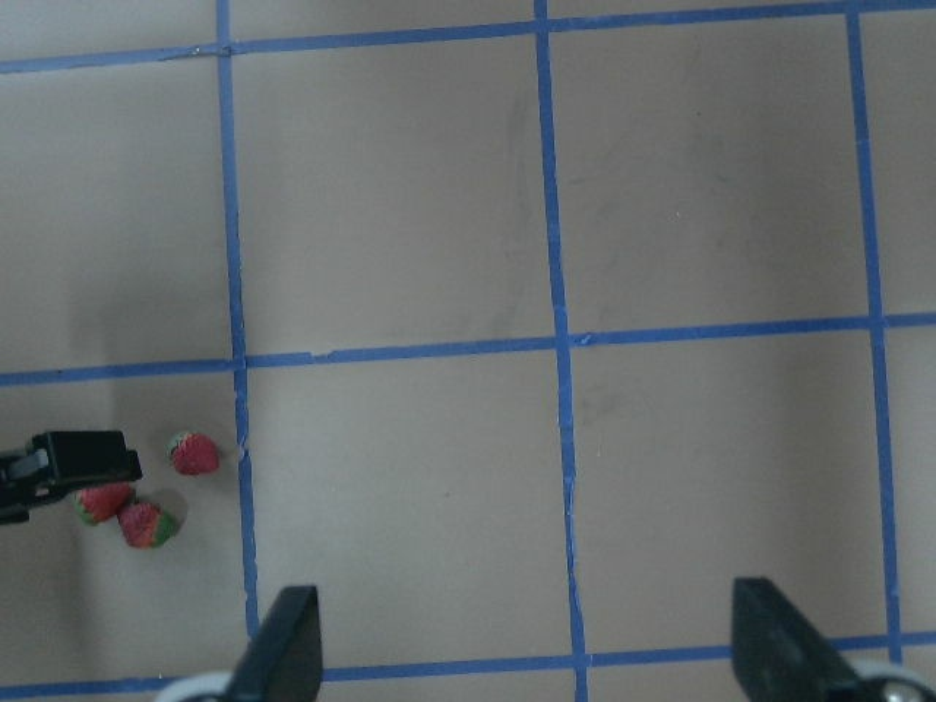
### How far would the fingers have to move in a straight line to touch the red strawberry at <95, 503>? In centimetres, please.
From the fingertips, the distance to the red strawberry at <95, 503> comes to 42.9 centimetres.

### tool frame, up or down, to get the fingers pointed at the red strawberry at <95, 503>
In the end effector's frame, the vertical direction toward the red strawberry at <95, 503> is down.

